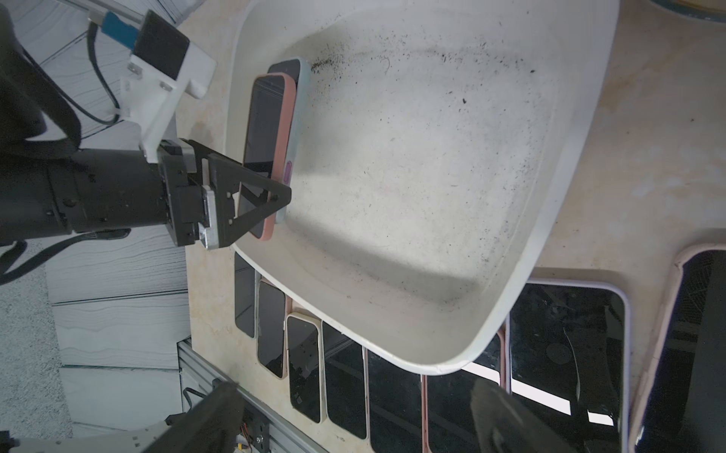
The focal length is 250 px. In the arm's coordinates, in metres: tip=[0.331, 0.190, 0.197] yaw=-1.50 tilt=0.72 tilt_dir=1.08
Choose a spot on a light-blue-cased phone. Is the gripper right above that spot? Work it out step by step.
Light-blue-cased phone: at (297, 118)
Going straight down, the gripper lands at: (472, 279)
Offset right in the image ≈ -0.147 m
Offset up in the image ≈ 0.142 m
Image right, in the arm's axes = (cos(yaw), sin(yaw)) = (cos(-1.50), sin(-1.50)) = (0.071, -0.997)
Image up, in the arm's axes = (-sin(yaw), cos(yaw)) = (0.997, 0.071)
Move = offset right × image right + offset up × image up = -0.147 × (0.071, -0.997) + 0.142 × (0.997, 0.071) = (0.131, 0.157) m
New position = tip + move = (0.331, 0.190) + (0.131, 0.157) = (0.462, 0.347) m
Length of the move = √(0.131² + 0.157²) = 0.204 m
Lined up (within 0.02 m)? 0.204 ≥ 0.02, so no
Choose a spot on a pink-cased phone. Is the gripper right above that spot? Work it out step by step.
Pink-cased phone: at (267, 125)
Going straight down, the gripper lands at: (472, 279)
Offset right in the image ≈ -0.172 m
Offset up in the image ≈ 0.135 m
Image right, in the arm's axes = (cos(yaw), sin(yaw)) = (cos(-1.50), sin(-1.50)) = (0.071, -0.997)
Image up, in the arm's axes = (-sin(yaw), cos(yaw)) = (0.997, 0.071)
Move = offset right × image right + offset up × image up = -0.172 × (0.071, -0.997) + 0.135 × (0.997, 0.071) = (0.122, 0.181) m
New position = tip + move = (0.331, 0.190) + (0.122, 0.181) = (0.453, 0.371) m
Length of the move = √(0.122² + 0.181²) = 0.218 m
Lined up (within 0.02 m)? 0.218 ≥ 0.02, so no
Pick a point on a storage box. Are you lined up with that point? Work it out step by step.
Storage box: at (570, 164)
Going straight down, the gripper lands at: (472, 279)
Offset right in the image ≈ 0.060 m
Offset up in the image ≈ 0.084 m
Image right, in the arm's axes = (cos(yaw), sin(yaw)) = (cos(-1.50), sin(-1.50)) = (0.071, -0.997)
Image up, in the arm's axes = (-sin(yaw), cos(yaw)) = (0.997, 0.071)
Move = offset right × image right + offset up × image up = 0.060 × (0.071, -0.997) + 0.084 × (0.997, 0.071) = (0.088, -0.054) m
New position = tip + move = (0.331, 0.190) + (0.088, -0.054) = (0.419, 0.136) m
Length of the move = √(0.088² + (-0.054)²) = 0.103 m
Lined up (within 0.02 m)? 0.103 ≥ 0.02, so no
